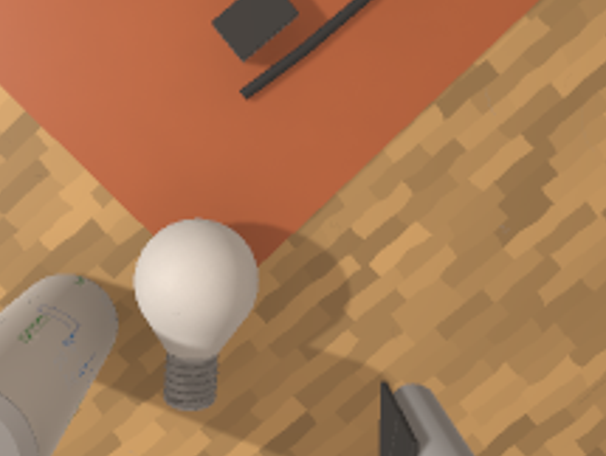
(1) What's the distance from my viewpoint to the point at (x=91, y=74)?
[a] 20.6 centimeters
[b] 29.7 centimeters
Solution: b
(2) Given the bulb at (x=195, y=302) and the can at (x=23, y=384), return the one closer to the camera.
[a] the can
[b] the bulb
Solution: a
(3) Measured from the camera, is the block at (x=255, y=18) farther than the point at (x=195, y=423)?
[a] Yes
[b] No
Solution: b
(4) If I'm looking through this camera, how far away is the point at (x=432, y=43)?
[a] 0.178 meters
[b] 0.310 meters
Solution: b
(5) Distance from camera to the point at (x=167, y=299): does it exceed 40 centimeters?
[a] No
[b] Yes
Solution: a
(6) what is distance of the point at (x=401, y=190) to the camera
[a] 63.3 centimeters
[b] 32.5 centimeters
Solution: b
